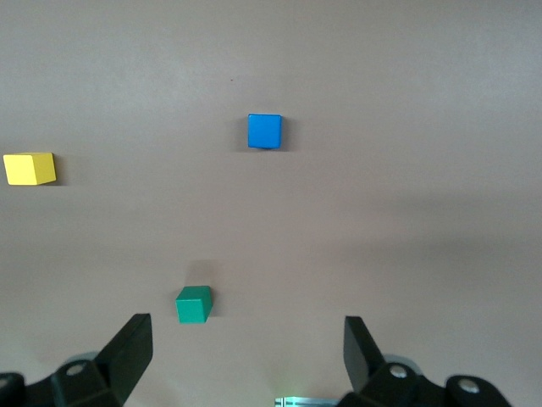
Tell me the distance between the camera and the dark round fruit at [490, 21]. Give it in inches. Can't see any dark round fruit
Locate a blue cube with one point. [264, 131]
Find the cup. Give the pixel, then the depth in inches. Cup not visible
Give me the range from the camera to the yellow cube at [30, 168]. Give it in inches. 20.9
